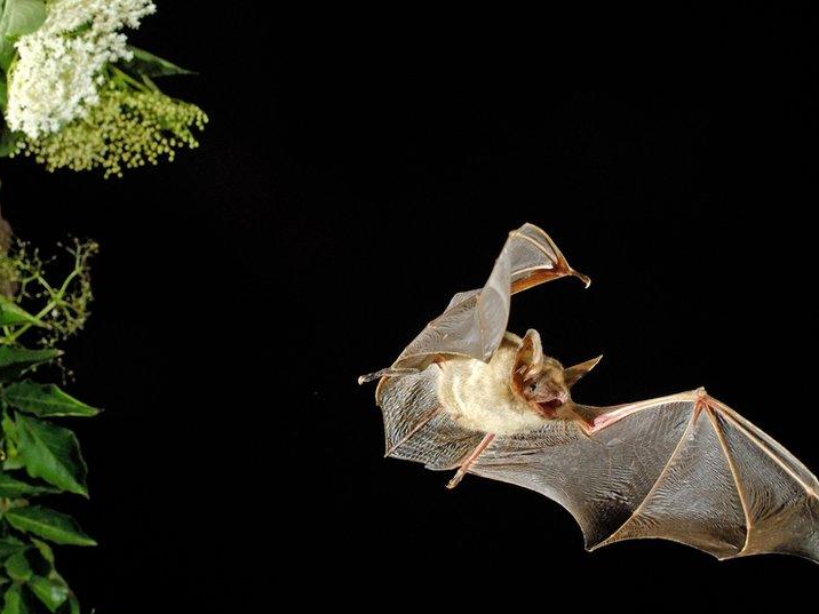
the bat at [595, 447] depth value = 0.810m
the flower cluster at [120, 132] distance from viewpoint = 0.833m
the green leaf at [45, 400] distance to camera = 0.792m
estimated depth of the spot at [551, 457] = 0.821m
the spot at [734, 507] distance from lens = 0.800m
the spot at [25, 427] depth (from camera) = 0.795m
